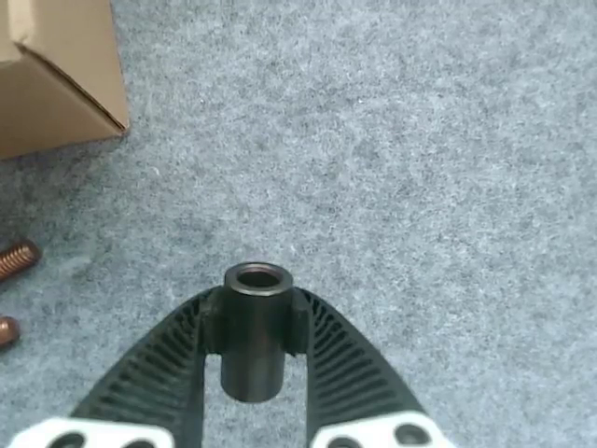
Which of the two, pixel (132,17) or the sleeve at (253,355), is further from the camera?
Answer: pixel (132,17)
Which of the two, pixel (210,78) or pixel (153,377), is further from the camera?
Answer: pixel (210,78)
Which of the two, pixel (491,230) or pixel (332,396), is further from the camera?
Answer: pixel (491,230)
So how far is pixel (153,377) from the sleeve at (253,355)?
Answer: 3.1 cm
Quick check: how far is pixel (283,44) from pixel (132,17)?
Answer: 6.0 cm
Tell me the distance from the viewpoint to pixel (229,102).
Answer: 16.3 cm
Find the depth of pixel (283,44).
Answer: 16.6 cm
